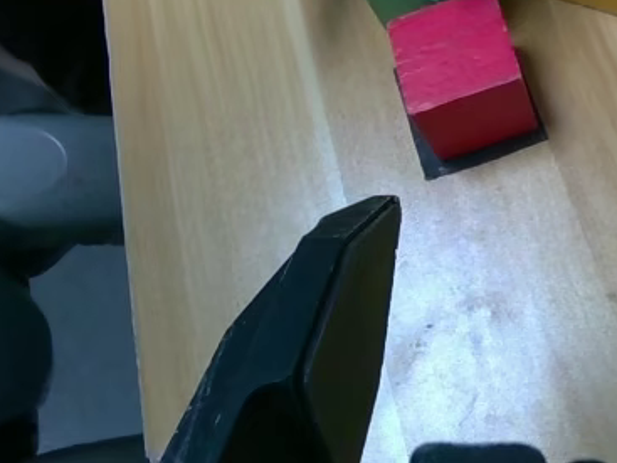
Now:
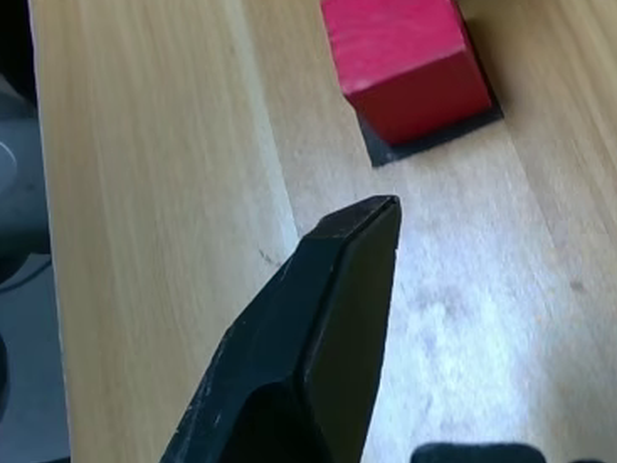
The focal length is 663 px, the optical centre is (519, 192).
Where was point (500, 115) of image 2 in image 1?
[544, 136]
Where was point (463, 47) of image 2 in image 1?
[519, 76]
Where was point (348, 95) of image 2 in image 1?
[412, 115]
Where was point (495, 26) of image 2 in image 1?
[541, 54]
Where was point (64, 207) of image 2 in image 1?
[138, 205]
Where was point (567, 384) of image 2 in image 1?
[601, 385]
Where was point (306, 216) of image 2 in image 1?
hidden
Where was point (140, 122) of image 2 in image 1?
[208, 129]
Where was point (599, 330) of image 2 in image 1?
out of view
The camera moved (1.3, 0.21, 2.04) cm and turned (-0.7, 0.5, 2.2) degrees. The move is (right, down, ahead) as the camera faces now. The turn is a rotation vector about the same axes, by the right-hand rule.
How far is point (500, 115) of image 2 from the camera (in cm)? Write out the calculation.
In image 1: (544, 136)
Lens distortion: small
Without the rotation = (544, 136) rotated by (0.7, -0.5, -2.2) degrees = (536, 127)
Disparity in x = 536 - 500 = 36 px
Pixels from centre = 536 - 519 = 17 px
Depth = (focal length * move right - pixels from centre * move ahead) / disparity = (663 * 1.3 - 17 * 2.04) / 36 = (861.9 - 34.68) / 36 = 827.22 / 36 = 23.0 cm
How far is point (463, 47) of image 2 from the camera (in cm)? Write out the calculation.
In image 1: (519, 76)
Lens distortion: small
Without the rotation = (519, 76) rotated by (0.7, -0.5, -2.2) degrees = (509, 68)
Disparity in x = 509 - 463 = 46 px
Pixels from centre = 509 - 519 = -10 px
Depth = (focal length * move right - pixels from centre * move ahead) / disparity = (663 * 1.3 - (-10) * 2.04) / 46 = (861.9 - (-20.4)) / 46 = 882.3 / 46 = 19.2 cm
